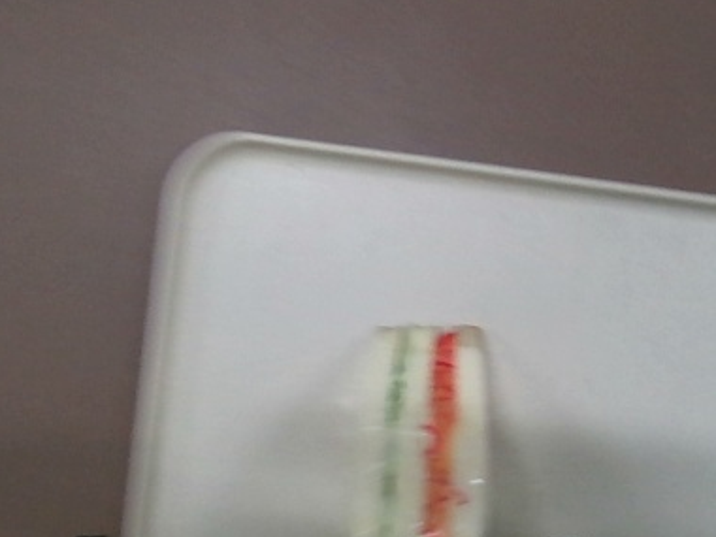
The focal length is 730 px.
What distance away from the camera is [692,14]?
1.070 feet

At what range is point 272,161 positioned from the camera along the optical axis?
1.124 feet

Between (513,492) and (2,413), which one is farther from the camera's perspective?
(2,413)

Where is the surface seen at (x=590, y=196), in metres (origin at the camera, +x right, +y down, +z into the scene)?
(0.105, -0.032, 0.328)

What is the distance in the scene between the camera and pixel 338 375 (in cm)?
33.6

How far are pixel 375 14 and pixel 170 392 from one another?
19.9 centimetres

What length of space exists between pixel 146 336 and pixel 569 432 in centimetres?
20.3

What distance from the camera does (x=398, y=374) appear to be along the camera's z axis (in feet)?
1.08

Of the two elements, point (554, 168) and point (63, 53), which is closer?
point (554, 168)

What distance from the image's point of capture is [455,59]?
0.34m

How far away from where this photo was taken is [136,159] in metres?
0.35

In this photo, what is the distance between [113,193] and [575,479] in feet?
0.83

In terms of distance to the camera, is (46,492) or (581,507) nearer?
(581,507)

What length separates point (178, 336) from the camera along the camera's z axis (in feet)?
1.13

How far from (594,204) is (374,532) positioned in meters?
0.17

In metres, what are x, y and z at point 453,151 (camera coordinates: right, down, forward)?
(0.044, -0.053, 0.335)

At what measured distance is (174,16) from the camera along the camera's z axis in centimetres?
35.0

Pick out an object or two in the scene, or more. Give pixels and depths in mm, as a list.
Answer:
- tray (686, 383): 321 mm
